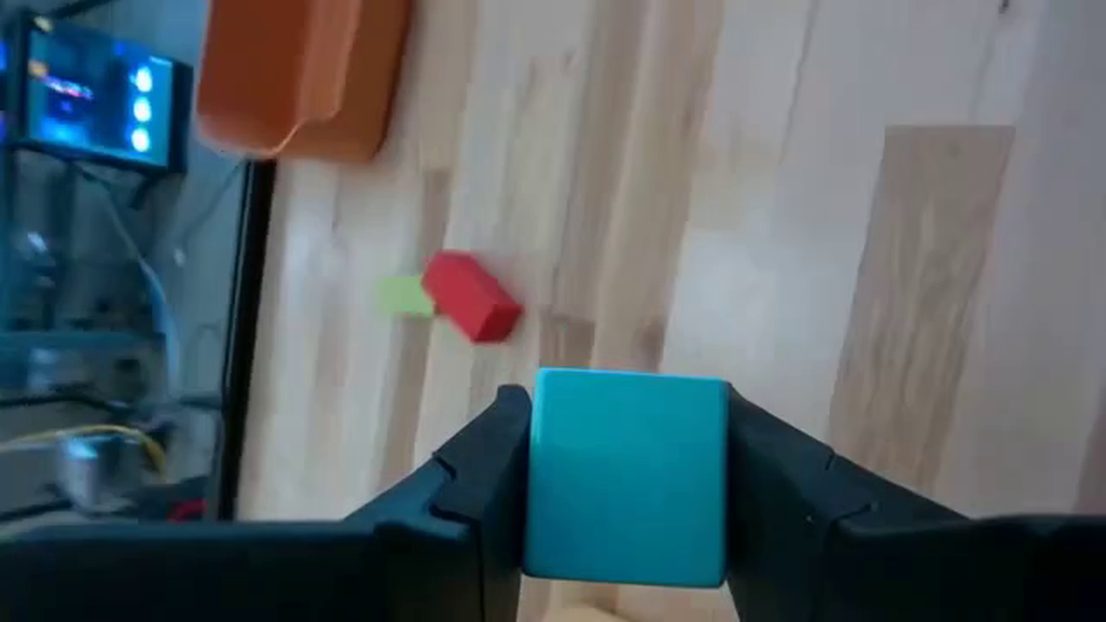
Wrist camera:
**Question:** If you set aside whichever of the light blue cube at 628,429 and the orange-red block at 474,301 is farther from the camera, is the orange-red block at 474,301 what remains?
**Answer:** No

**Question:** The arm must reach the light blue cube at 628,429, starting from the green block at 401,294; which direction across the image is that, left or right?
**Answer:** Right

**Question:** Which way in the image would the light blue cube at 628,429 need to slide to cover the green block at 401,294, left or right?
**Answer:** Left

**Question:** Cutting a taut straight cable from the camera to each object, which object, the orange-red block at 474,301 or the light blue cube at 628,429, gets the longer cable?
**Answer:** The orange-red block

